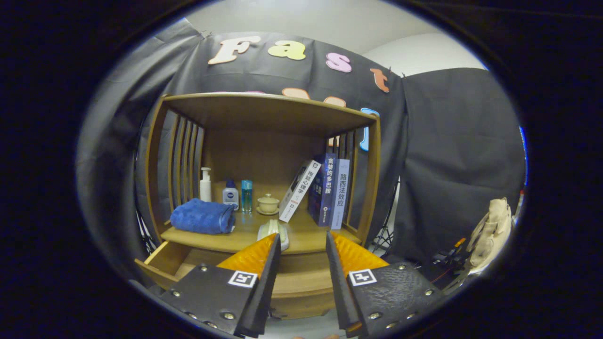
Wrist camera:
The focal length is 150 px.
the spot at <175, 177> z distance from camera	352 mm
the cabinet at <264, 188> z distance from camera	639 mm
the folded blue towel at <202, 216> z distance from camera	325 mm
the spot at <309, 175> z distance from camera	498 mm
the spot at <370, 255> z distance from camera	93 mm
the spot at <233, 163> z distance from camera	597 mm
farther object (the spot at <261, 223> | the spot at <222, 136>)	the spot at <222, 136>
